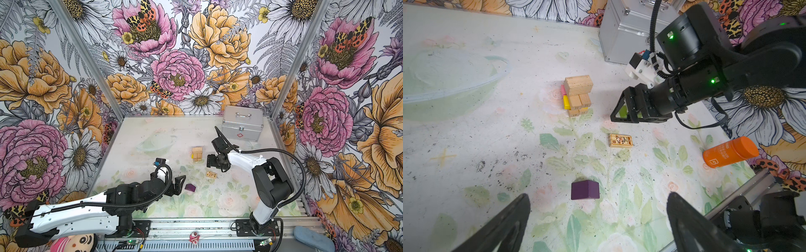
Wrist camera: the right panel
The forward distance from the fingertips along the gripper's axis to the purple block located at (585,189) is 4.9 inches.
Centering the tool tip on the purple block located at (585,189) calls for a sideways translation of 1.0 inches to the left.
